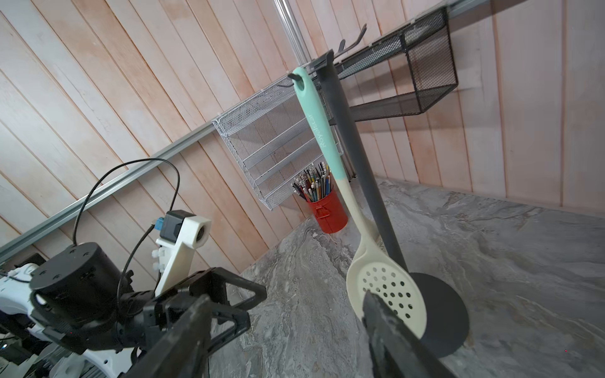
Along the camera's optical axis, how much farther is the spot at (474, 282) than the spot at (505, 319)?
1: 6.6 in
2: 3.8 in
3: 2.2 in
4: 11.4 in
3
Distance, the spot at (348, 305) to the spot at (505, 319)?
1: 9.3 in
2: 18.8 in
1
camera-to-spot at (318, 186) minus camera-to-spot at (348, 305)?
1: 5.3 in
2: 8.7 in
1
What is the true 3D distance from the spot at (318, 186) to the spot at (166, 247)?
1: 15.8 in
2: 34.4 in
1
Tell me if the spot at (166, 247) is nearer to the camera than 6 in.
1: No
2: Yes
1
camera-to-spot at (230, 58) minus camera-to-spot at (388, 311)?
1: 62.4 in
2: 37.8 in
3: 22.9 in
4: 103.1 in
3
